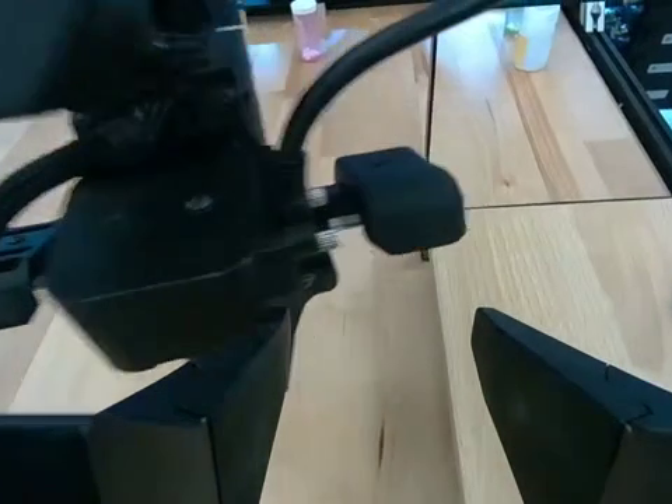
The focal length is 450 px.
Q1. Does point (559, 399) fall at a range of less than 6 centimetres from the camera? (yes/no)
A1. No.

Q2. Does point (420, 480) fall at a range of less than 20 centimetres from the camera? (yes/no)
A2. No.

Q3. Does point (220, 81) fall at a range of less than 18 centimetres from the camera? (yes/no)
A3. Yes.

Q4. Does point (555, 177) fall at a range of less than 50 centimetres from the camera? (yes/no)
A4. Yes.

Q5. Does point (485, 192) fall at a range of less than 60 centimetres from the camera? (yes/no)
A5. Yes.

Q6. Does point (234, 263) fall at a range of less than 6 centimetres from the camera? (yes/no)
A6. No.

